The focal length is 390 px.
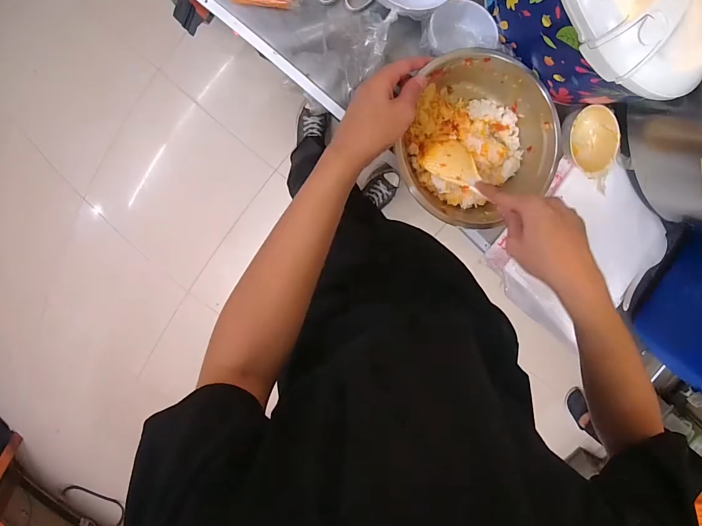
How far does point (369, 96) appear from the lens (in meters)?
0.352

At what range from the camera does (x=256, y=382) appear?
1.092 ft

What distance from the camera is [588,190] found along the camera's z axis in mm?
507

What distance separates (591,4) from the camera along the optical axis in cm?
24.2

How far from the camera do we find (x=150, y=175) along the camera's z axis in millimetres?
3519

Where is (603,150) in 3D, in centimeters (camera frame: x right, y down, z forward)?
(37.5, -16.8, 47.3)

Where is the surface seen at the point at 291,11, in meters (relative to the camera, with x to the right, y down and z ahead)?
(-0.086, -0.305, 0.400)

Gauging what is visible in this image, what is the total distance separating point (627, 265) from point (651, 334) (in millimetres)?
182

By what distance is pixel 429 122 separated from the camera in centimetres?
44.2

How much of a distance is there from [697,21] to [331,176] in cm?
44.9

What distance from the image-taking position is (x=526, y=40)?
365mm

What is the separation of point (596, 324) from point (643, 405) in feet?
0.401

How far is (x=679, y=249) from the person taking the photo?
559 mm

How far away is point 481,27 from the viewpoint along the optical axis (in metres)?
0.410

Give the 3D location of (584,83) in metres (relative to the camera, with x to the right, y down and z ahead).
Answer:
(0.252, -0.200, 0.337)
